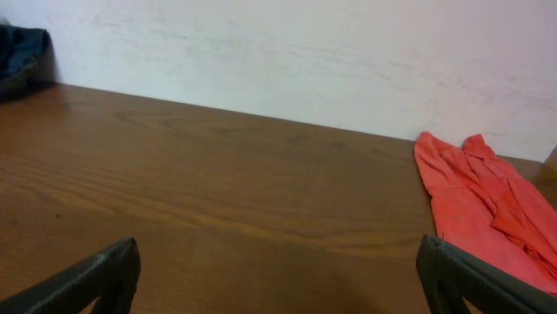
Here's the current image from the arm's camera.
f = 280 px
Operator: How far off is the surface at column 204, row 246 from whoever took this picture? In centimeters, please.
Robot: 29.9
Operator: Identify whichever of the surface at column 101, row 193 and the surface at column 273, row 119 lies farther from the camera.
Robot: surface at column 273, row 119
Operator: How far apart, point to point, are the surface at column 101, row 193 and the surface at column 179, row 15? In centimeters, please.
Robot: 35.5
